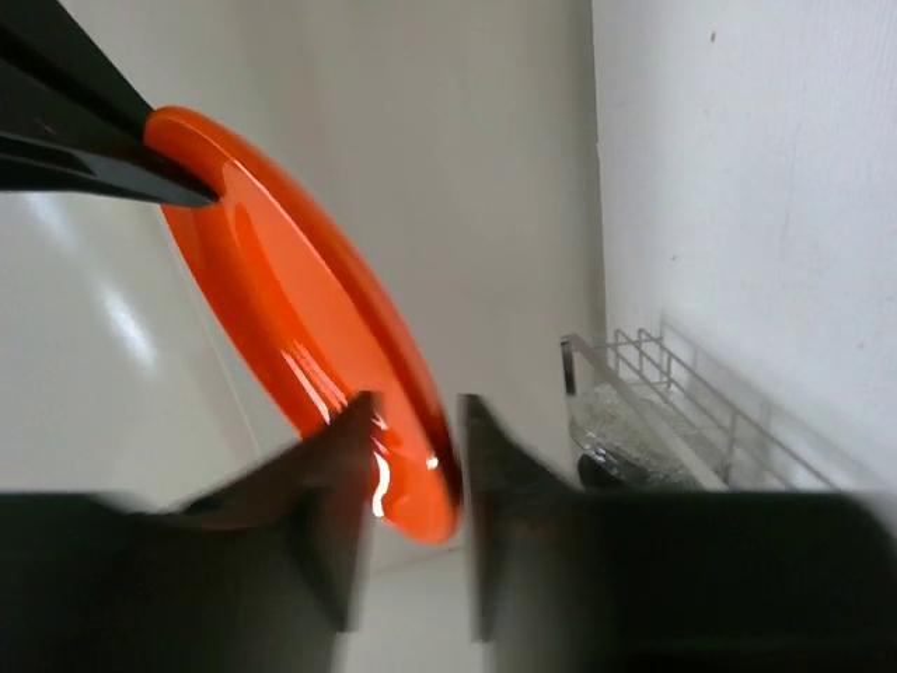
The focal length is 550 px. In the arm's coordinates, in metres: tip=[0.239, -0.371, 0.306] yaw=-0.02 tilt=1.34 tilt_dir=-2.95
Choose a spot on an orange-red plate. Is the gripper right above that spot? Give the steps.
Orange-red plate: at (250, 251)
Spot straight below the gripper: right of the image
Gap right in the image: about -0.082 m
Gap up in the image: about -0.023 m
Image right, in the arm's axes = (cos(yaw), sin(yaw)) = (cos(-0.02), sin(-0.02)) = (1.000, -0.020)
Image up, in the arm's axes = (-sin(yaw), cos(yaw)) = (0.020, 1.000)
Move = gap right * image right + gap up * image up = -0.082 * (1.000, -0.020) + (-0.023) * (0.020, 1.000) = (-0.082, -0.021) m
Goal = tip + move = (0.239, -0.371) + (-0.082, -0.021) = (0.157, -0.392) m
Length of the move = sqrt((-0.082)^2 + (-0.021)^2) = 0.085 m
Lined up (within 0.02 m)? 0.085 >= 0.02, so no
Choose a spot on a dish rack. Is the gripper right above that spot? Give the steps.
Dish rack: at (646, 407)
Spot straight below the gripper: right of the image
Gap right in the image: about -0.080 m
Gap up in the image: about -0.341 m
Image right, in the arm's axes = (cos(yaw), sin(yaw)) = (cos(-0.02), sin(-0.02)) = (1.000, -0.020)
Image up, in the arm's axes = (-sin(yaw), cos(yaw)) = (0.020, 1.000)
Move = gap right * image right + gap up * image up = -0.080 * (1.000, -0.020) + (-0.341) * (0.020, 1.000) = (-0.087, -0.339) m
Goal = tip + move = (0.239, -0.371) + (-0.087, -0.339) = (0.152, -0.710) m
Length of the move = sqrt((-0.087)^2 + (-0.339)^2) = 0.350 m
Lined up (within 0.02 m)? 0.350 >= 0.02, so no
